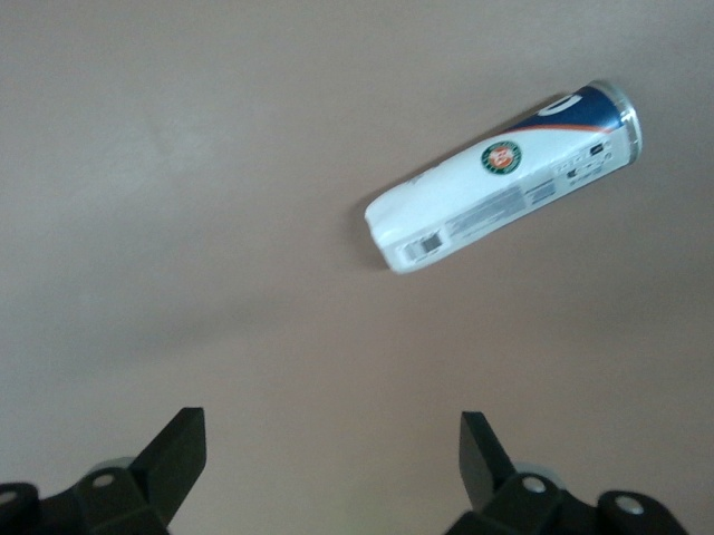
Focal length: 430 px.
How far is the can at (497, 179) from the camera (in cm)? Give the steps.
Real span ≈ 21.8 cm
Edges: (375, 241), (634, 111)
Span in pixels = √((634 − 375)² + (241 − 111)²) = 290 px
Depth = focal length × real span / span in pixels = 430 × 21.8 / 290 = 32.3 cm
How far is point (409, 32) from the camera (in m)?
0.365
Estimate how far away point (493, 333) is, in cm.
46.1
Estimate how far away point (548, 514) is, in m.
0.094
